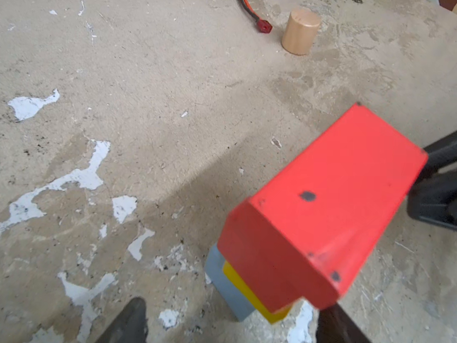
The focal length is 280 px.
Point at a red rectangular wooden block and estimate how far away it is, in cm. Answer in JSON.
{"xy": [298, 237], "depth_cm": 6.7}
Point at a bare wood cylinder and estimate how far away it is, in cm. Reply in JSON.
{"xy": [304, 21], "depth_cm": 25.9}
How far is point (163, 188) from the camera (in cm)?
16.8
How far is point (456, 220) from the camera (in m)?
0.110
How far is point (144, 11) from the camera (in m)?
0.276
